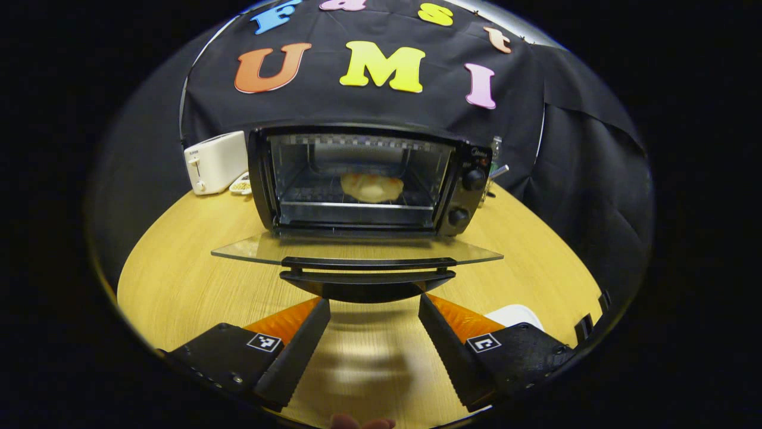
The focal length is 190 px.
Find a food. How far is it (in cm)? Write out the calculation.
Position in the image: (371, 188)
Opposite edges: (341, 186), (401, 191)
Span in pixels = √((401 - 341)² + (191 - 186)²) = 60 px
Physical span ≈ 8.9 cm
Distance from the camera = focal length · physical span / span in pixels = 190 · 8.9 / 60 = 28.2 cm
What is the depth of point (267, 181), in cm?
21.4
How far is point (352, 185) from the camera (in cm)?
26.7
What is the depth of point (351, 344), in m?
0.152
